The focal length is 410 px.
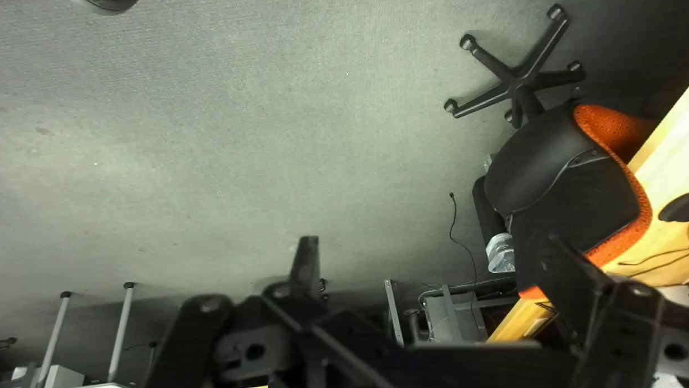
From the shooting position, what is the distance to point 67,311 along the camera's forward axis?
331.3 centimetres

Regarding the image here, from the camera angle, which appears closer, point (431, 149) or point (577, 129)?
point (577, 129)

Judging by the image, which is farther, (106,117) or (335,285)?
(335,285)

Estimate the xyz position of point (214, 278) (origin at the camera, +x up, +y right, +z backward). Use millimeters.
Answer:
(-652, -1002, -3168)

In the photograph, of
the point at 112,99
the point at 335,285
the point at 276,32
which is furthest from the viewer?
the point at 335,285

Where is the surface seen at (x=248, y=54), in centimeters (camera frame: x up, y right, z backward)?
(55.7, -38.4, -164.1)

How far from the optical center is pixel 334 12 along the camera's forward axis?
153.9 centimetres

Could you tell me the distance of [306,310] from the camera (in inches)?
4.17

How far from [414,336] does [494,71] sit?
2844mm

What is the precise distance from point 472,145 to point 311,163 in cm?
88.7

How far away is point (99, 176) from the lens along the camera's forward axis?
2101 millimetres

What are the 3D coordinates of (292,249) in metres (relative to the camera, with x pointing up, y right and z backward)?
(-0.399, -0.372, -2.951)

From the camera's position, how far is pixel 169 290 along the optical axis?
3.229m

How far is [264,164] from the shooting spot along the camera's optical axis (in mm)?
2178

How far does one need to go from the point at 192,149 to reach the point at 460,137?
1.374 metres

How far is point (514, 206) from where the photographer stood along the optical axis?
56.23 inches

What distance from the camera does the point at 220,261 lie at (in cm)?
295.2

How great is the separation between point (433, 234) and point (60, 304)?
291.3 cm

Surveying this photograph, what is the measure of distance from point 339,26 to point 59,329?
2.843 m

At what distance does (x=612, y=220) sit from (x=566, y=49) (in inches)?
39.96

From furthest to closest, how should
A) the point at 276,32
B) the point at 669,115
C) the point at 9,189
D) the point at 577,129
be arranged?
the point at 9,189 → the point at 276,32 → the point at 577,129 → the point at 669,115

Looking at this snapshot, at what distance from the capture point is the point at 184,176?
2.174 meters

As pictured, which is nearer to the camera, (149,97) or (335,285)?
(149,97)
